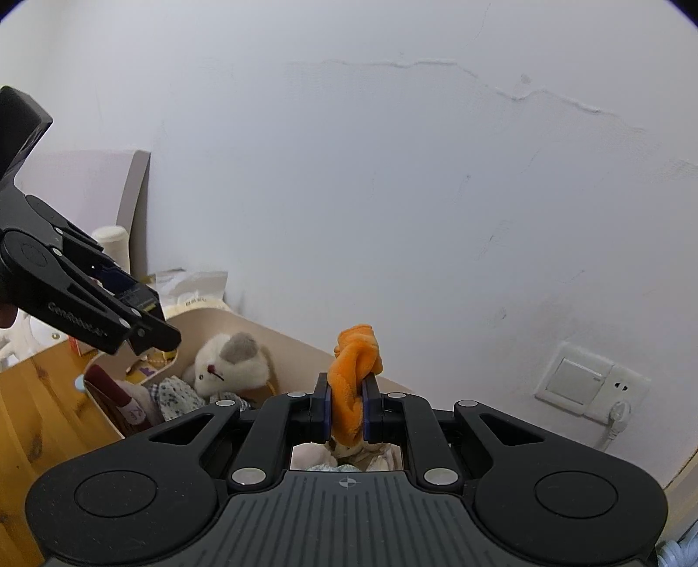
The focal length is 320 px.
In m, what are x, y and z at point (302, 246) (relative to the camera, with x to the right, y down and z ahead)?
(-0.058, -0.077, 0.443)

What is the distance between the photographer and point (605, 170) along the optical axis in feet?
0.812

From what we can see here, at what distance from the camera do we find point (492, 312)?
1.188ft

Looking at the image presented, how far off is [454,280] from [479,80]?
245 millimetres

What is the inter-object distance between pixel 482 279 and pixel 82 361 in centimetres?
56.6

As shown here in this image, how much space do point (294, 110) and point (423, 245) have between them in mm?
256

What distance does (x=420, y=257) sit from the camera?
1.242 feet

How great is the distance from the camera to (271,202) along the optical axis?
44.4 cm

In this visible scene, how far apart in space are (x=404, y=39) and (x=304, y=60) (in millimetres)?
142

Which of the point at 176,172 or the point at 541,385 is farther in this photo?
the point at 176,172

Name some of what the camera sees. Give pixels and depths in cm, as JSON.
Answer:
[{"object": "orange cloth", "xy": [351, 384], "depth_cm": 11.4}]

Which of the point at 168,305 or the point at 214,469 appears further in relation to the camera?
the point at 168,305

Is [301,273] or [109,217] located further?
[109,217]

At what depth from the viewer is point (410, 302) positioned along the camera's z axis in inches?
15.79

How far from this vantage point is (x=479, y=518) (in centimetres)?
4.2

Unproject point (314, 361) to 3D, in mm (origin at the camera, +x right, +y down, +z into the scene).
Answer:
(-31, 64, 337)

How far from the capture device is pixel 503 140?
294mm

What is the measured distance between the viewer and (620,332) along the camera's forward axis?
28.1 cm
